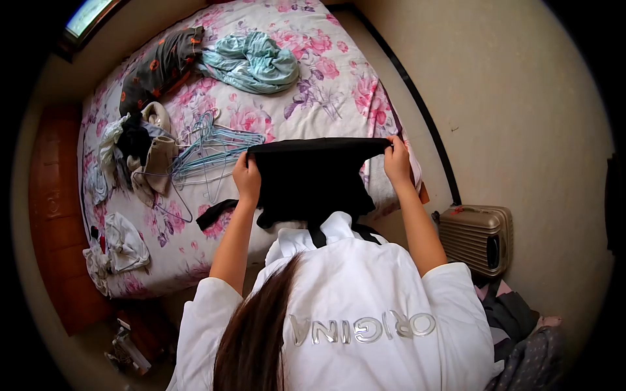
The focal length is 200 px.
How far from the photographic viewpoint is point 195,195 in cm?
75.3

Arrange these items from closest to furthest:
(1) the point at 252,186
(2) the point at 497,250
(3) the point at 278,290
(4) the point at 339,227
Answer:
(3) the point at 278,290
(1) the point at 252,186
(4) the point at 339,227
(2) the point at 497,250

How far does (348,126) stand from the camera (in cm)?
78.3

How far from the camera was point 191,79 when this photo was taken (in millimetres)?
757

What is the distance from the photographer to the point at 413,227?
37.8 cm

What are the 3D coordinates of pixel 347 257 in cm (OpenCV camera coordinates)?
(4.8, 7.8, 28.4)

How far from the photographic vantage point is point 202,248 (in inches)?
30.65

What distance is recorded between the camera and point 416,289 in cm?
21.6

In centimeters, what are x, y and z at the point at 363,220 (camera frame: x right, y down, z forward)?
(25.2, 8.3, 102.1)

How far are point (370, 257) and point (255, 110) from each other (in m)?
0.759

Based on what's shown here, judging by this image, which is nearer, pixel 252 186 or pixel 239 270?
pixel 239 270

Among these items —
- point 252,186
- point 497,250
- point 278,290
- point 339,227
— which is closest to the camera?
point 278,290

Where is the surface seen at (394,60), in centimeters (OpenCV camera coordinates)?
(74.6, -134.2, 139.5)

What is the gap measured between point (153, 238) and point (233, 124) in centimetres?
69.1

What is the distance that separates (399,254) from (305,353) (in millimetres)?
198

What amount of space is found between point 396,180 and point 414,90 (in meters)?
1.561

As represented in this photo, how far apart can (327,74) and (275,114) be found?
314 mm

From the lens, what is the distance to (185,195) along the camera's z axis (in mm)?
755

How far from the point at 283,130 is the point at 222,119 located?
11.15 inches

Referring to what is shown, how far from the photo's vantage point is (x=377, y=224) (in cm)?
104.2

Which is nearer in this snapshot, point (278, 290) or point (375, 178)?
point (278, 290)

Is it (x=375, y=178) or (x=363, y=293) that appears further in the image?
(x=375, y=178)

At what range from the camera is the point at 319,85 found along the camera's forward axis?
2.550 ft
